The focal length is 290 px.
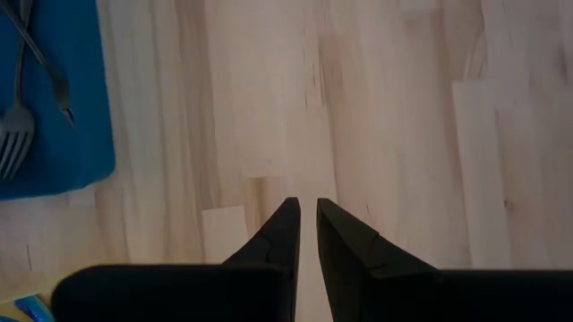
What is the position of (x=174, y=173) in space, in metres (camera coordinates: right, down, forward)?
(-0.110, 0.009, 0.278)

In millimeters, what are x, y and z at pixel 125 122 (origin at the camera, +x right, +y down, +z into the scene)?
(-155, -39, 274)

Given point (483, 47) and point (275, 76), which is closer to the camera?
point (275, 76)

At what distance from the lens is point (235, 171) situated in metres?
0.28

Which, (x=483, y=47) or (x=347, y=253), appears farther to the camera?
(x=483, y=47)

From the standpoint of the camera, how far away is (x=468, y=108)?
0.31 m

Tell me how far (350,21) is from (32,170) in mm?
339

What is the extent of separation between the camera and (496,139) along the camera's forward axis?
31.4 centimetres

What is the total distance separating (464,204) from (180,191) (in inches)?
11.59

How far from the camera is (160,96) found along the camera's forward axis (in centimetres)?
27.8

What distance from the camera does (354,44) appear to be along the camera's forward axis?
30.0 centimetres

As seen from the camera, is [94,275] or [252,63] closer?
[94,275]

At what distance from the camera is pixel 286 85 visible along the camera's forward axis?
11.47 inches

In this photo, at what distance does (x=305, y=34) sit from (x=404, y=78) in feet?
0.37

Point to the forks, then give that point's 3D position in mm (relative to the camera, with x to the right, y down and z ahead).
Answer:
(22, 107), at (-242, -51, 261)

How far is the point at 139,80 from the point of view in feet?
0.91

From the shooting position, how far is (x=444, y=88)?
309mm

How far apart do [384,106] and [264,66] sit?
13.0 cm
